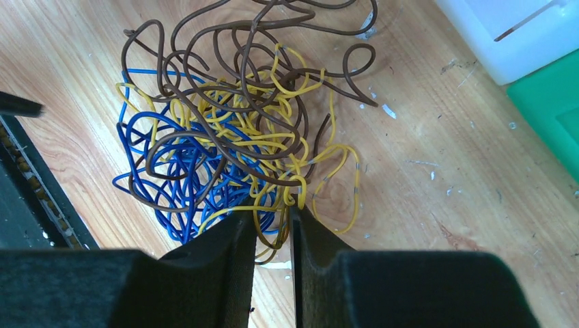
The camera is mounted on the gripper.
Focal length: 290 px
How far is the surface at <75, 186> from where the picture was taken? Looks like 20.9 cm.
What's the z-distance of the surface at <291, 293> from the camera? Somewhere near 17.3 cm.
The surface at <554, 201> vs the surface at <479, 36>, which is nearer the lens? I'd say the surface at <479, 36>.
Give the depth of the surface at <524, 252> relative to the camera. The depth is 13.7 cm.
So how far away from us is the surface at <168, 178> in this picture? About 15.7 cm from the camera.
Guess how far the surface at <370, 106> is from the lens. It's 14.8 cm away.
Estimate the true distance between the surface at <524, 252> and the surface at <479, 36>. 10.3 cm or so.
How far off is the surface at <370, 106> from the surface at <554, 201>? Just about 9.3 cm.
